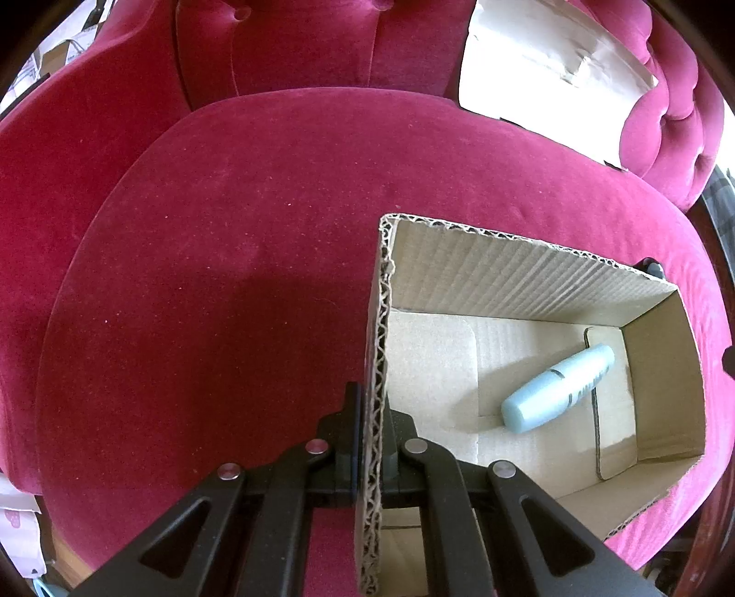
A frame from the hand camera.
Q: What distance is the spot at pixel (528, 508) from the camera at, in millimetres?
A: Roughly 50 millimetres
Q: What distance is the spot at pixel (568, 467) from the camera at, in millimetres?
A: Roughly 134 millimetres
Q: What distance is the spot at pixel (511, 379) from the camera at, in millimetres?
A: Roughly 163 millimetres
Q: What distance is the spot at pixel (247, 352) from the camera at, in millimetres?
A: Roughly 166 millimetres
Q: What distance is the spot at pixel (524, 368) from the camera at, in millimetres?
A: Roughly 166 millimetres
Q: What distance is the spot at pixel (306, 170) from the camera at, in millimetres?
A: Roughly 233 millimetres
